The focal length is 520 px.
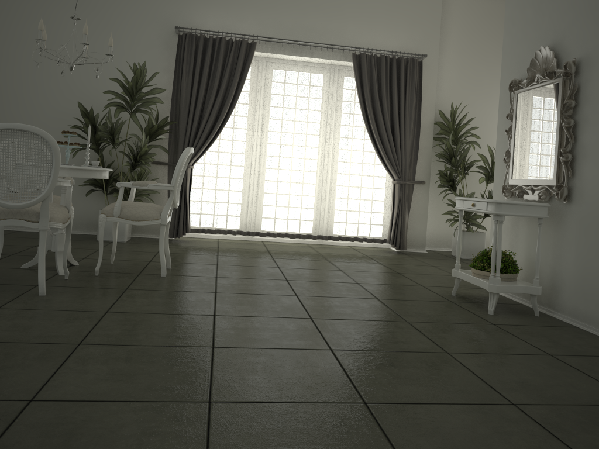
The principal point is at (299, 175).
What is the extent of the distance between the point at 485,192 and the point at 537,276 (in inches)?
160

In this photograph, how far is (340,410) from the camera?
1896 mm

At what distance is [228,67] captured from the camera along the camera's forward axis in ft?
21.2

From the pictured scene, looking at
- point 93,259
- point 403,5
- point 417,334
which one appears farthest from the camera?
point 403,5

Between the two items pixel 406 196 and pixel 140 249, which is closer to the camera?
pixel 140 249

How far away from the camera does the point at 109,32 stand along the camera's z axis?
6.49 meters

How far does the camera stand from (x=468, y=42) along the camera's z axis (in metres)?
7.53

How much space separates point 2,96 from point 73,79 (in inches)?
33.9

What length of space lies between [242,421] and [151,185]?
259 centimetres

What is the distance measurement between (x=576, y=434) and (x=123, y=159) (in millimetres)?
5775

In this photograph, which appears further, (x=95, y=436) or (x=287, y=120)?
(x=287, y=120)

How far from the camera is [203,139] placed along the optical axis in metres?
6.36

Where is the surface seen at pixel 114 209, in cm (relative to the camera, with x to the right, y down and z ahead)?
(-143, 26, 399)

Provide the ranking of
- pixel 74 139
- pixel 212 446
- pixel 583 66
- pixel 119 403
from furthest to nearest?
pixel 74 139
pixel 583 66
pixel 119 403
pixel 212 446

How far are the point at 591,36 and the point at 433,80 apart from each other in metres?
3.60

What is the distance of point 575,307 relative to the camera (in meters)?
3.51

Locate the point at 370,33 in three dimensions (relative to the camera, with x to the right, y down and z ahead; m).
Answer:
(0.96, -1.93, 7.00)

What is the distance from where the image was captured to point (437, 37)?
23.4 ft

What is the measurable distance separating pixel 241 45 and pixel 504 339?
15.6ft

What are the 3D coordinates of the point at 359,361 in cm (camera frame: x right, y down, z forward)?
(28, 88, 244)

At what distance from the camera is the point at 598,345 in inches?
119

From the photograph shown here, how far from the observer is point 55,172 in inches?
127

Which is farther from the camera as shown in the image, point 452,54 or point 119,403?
point 452,54
